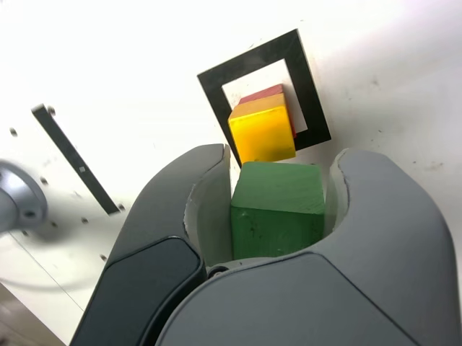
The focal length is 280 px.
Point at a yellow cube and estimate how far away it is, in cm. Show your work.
Location: (258, 122)
Edge pixels: (233, 138), (289, 124)
Size in pixels = sqrt((289 - 233)^2 + (138 - 124)^2) = 58 px
Physical size ≈ 4.0 cm
Distance = focal length * physical size / size in pixels = 280 * 4.0 / 58 = 19.3 cm
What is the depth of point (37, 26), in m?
0.266
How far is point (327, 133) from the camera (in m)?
0.274
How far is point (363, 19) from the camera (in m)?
0.226
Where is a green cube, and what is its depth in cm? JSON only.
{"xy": [294, 219], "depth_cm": 11.7}
